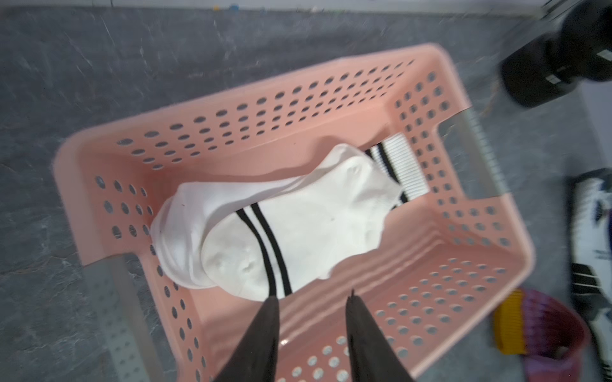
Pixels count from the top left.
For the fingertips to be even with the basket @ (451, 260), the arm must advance 108 mm.
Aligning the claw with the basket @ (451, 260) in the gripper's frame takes 151 mm to the right and 79 mm down.
